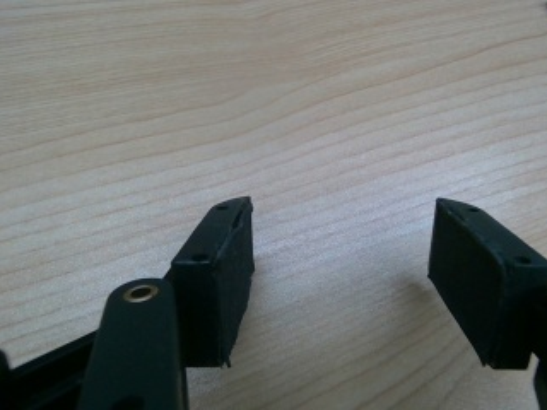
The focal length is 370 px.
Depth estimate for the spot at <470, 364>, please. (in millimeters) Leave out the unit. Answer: 95
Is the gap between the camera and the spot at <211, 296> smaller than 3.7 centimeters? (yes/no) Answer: no
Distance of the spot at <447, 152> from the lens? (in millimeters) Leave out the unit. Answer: 133
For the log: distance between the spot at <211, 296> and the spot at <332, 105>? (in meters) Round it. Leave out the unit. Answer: 0.10
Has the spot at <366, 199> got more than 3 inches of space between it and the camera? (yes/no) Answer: yes
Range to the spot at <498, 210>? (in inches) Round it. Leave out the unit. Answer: 5
